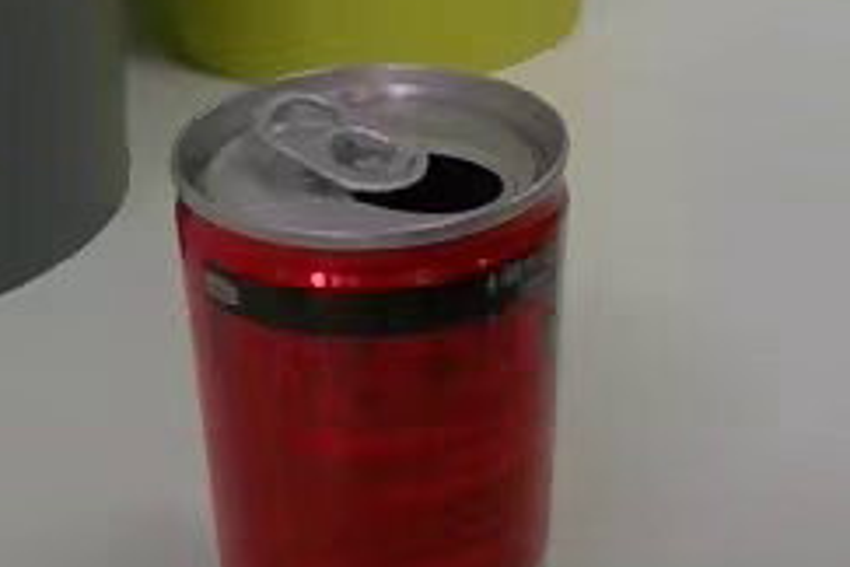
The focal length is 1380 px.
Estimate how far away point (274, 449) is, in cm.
18.4
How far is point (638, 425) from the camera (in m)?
0.297
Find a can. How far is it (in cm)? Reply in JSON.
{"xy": [372, 313], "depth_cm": 16.6}
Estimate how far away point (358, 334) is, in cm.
16.8
